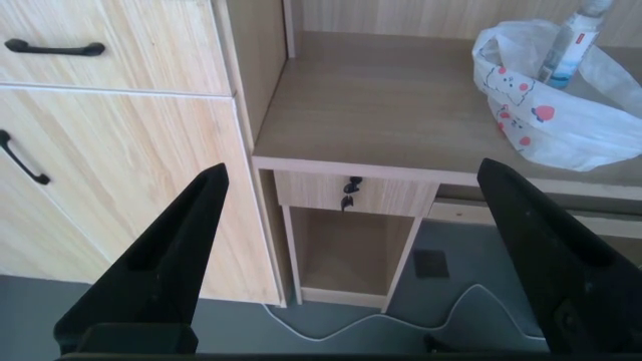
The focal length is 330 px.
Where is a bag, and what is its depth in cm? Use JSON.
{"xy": [569, 131], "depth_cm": 46.9}
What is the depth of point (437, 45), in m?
0.722
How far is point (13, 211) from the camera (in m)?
0.669
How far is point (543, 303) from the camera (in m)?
0.093
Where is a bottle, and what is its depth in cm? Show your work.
Pixel: (576, 38)
Edge pixels: (560, 31), (589, 48)
Size in the image = √((589 - 560)² + (48 - 31)²) = 34 px
Actual size ≈ 4.9 cm
Depth = focal length × actual size / size in the image = 330 × 4.9 / 34 = 47.6 cm
